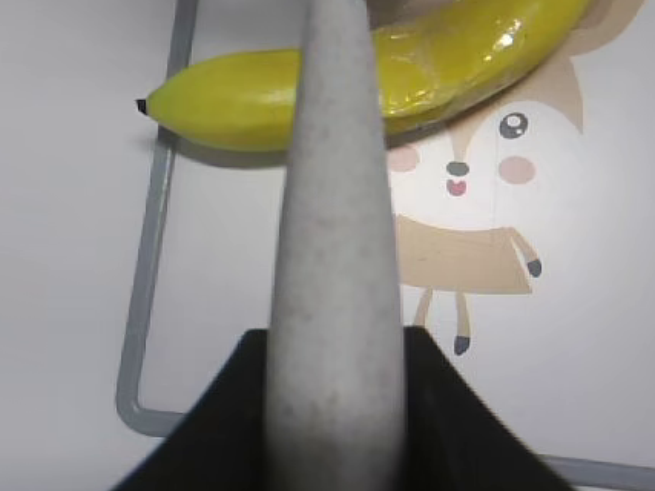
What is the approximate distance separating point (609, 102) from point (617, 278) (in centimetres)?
6.5

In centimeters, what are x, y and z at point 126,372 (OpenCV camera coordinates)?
(-7.2, 4.5, 27.4)

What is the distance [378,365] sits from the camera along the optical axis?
3.68 inches

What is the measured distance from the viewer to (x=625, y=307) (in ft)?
0.873

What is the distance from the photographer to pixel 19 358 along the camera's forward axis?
0.281 metres

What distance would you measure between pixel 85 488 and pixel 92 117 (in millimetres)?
137

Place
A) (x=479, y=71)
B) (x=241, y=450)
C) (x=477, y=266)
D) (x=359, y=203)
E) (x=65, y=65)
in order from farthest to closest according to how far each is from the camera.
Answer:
(x=65, y=65)
(x=477, y=266)
(x=479, y=71)
(x=359, y=203)
(x=241, y=450)

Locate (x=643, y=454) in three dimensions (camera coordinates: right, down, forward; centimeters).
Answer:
(10.9, 7.2, 25.9)

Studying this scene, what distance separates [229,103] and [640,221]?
152mm

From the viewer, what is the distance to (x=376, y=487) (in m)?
0.087

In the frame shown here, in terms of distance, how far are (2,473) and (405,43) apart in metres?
0.208

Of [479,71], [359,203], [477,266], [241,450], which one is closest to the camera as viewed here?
[241,450]

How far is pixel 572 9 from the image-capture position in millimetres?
254

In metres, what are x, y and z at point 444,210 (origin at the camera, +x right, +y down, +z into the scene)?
(0.043, -0.013, 0.274)

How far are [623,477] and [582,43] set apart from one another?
156mm

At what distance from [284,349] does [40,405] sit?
21.3 centimetres

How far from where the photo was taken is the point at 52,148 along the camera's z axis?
0.290m

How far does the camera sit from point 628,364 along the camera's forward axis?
263 millimetres

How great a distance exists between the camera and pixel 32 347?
28.1 cm

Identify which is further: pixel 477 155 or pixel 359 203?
pixel 477 155

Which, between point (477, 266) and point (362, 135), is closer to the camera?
point (362, 135)

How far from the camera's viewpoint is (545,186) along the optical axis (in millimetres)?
273

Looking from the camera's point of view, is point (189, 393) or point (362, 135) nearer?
point (362, 135)
